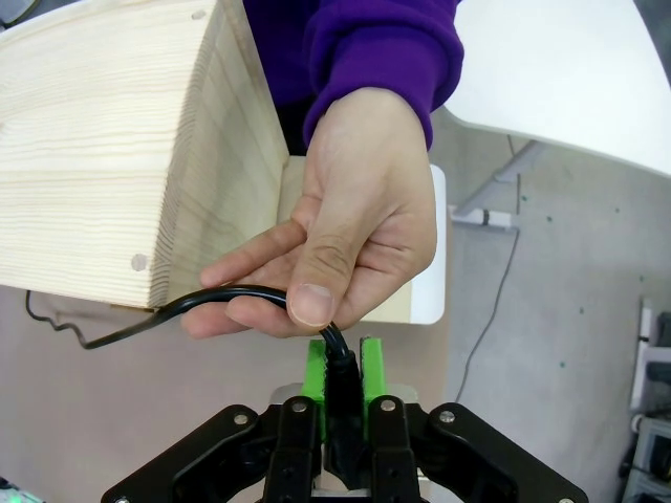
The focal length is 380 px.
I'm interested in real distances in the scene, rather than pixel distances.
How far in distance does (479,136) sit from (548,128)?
1.033m

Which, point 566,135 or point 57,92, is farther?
point 566,135

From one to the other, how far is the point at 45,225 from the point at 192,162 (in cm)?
8.9

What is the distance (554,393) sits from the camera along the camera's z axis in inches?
52.20

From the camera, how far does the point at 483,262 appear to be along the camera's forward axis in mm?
1418

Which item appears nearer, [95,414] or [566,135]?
[95,414]

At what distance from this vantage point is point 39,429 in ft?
1.510

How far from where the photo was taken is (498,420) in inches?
51.70

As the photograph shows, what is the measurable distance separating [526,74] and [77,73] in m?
0.665

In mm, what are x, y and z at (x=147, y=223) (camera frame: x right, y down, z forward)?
(-86, -16, 157)

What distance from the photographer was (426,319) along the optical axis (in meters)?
0.436

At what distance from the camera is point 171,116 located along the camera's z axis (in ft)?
0.541

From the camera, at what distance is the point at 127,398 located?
1.544 ft

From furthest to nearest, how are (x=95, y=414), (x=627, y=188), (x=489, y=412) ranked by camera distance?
(x=627, y=188)
(x=489, y=412)
(x=95, y=414)

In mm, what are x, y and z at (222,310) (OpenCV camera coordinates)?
(-50, 22, 160)

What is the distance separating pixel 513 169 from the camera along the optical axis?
35.44 inches

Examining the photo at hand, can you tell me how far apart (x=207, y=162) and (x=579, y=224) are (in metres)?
1.683

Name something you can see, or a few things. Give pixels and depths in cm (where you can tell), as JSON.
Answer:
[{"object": "cable", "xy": [223, 292]}, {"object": "white side table", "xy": [566, 73], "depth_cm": 56.4}]
